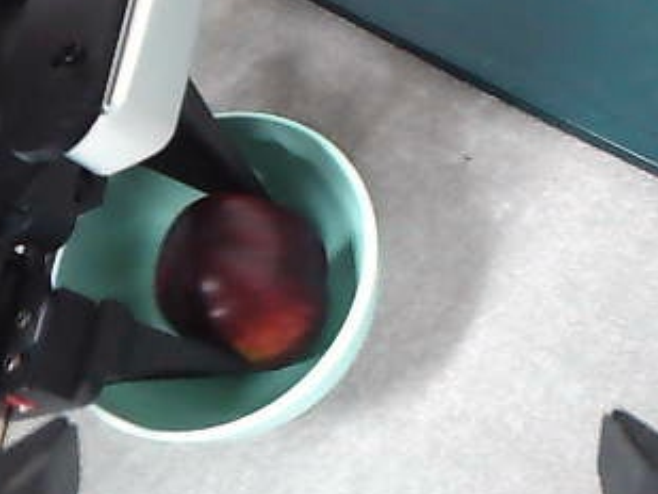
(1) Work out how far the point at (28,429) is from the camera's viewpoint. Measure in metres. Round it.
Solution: Approx. 0.35 m
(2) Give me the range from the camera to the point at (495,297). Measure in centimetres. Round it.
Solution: Approx. 36 cm
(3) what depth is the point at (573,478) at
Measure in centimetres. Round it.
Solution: Approx. 33 cm
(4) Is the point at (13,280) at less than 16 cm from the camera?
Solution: No
